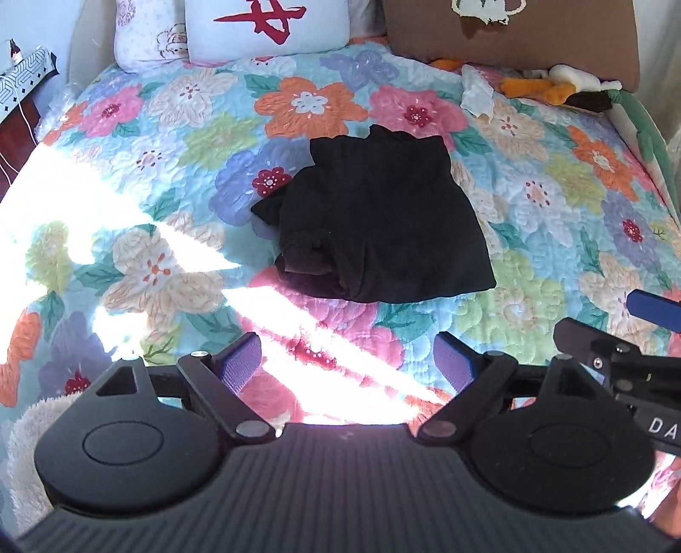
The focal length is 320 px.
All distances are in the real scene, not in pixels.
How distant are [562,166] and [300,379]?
0.505 m

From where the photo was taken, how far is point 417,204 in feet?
1.127

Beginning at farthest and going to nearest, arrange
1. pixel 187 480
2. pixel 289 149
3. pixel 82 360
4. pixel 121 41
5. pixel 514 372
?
pixel 121 41, pixel 289 149, pixel 82 360, pixel 514 372, pixel 187 480

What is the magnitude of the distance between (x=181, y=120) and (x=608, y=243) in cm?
69.6

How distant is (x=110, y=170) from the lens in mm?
369

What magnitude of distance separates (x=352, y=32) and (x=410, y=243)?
1.745ft

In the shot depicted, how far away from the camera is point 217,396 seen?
72 millimetres

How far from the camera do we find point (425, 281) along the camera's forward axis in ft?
0.966

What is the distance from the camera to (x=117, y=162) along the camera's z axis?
0.379 metres

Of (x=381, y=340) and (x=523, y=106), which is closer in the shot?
(x=381, y=340)

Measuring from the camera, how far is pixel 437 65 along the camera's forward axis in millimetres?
512

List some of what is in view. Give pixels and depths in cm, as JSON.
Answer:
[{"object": "floral quilt", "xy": [553, 238], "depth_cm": 34.4}, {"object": "garment", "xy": [379, 217], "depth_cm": 33.4}]

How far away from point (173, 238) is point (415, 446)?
1.125ft

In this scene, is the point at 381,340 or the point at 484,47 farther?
the point at 484,47

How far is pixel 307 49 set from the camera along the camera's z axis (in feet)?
1.674

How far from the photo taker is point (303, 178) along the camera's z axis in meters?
0.357

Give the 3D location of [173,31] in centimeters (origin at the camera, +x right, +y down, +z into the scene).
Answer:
(-37.4, -51.0, 47.6)

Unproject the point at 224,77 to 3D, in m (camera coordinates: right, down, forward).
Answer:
(-0.210, -0.328, 0.458)
